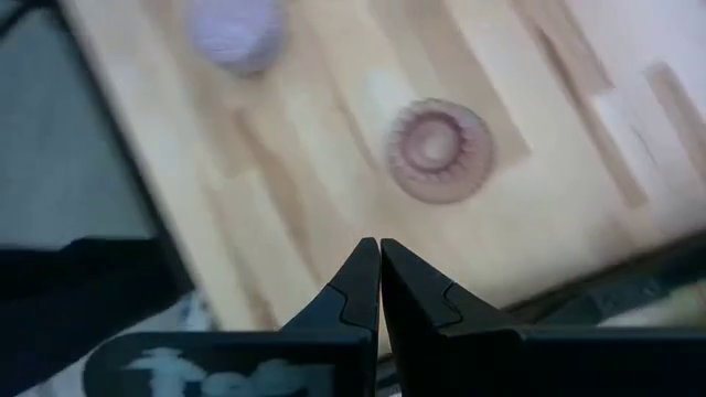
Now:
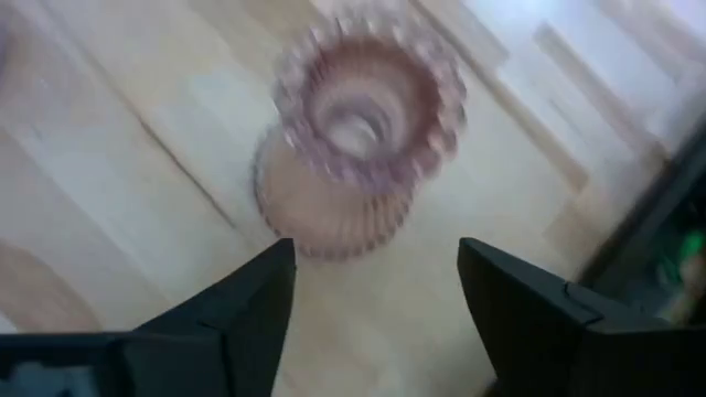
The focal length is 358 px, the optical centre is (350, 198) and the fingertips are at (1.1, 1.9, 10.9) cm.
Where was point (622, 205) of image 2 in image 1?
[668, 231]
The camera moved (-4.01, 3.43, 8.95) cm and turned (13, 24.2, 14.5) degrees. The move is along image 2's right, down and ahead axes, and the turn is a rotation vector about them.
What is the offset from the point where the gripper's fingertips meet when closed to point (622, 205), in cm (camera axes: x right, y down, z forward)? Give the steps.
Match in image 1: (668, 231)
Lens distortion: small
With the camera's turn undone = (668, 231) rotated by (-13, -24.2, -14.5) degrees = (474, 250)
Disparity in x = 474 - 622 = -148 px
Pixels from centre = 474 - 350 = 124 px
Depth = (focal length * move right - pixels from centre * move ahead) / disparity = (358 * (-4.01) - 124 * 8.95) / (-148) = (-1435.58 - 1109.8) / (-148) = -2545.38 / (-148) = 17.2 cm
Right of the camera = (x - centre x) * depth / focal length = (622 - 350) * 17.2 / 358 = 13.1 cm
Down from the camera = (y - centre y) * depth / focal length = (205 - 198) * 17.2 / 358 = 0.3 cm
From the fingertips = (right, down, depth) - fingertips = (13.1, 0.3, 17.2) - (1.1, 1.9, 10.9) = (12.0, -1.6, 6.3) cm
Would closing now pinch that exact spot? no
